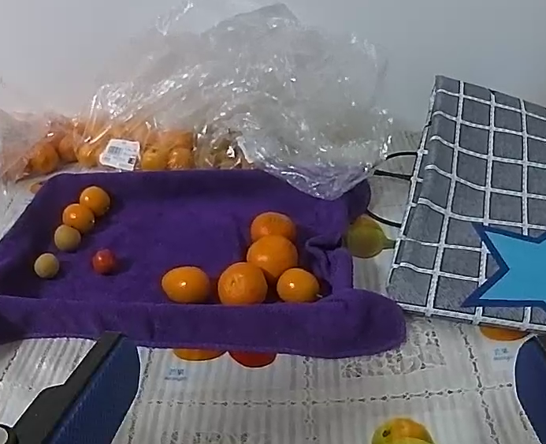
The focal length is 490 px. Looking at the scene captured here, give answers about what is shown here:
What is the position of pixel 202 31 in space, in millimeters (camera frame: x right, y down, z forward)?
(-97, -251, 606)

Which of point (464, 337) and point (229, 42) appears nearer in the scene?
point (464, 337)

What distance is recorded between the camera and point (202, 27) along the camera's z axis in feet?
1.985

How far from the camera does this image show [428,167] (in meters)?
0.465

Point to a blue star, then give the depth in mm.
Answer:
(523, 241), 406 mm

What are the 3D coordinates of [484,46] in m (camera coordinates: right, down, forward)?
(0.288, -0.243, 0.592)

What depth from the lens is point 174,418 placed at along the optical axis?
0.315 metres

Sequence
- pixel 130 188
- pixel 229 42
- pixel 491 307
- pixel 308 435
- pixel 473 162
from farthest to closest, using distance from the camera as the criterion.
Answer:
pixel 229 42 > pixel 130 188 > pixel 473 162 > pixel 491 307 > pixel 308 435

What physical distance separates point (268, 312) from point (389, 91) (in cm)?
41.8

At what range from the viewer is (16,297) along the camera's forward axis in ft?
1.203

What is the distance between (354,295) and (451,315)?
83 millimetres

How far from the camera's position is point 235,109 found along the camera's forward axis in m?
0.570

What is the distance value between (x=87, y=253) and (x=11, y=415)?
0.624ft

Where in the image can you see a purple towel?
[161, 305]

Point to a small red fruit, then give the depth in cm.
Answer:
(104,261), 42.9 cm

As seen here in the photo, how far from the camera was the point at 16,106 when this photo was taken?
26.91 inches

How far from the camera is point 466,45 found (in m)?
0.594

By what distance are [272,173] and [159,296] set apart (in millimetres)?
179

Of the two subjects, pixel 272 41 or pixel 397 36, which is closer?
pixel 272 41

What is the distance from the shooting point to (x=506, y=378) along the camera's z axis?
314mm
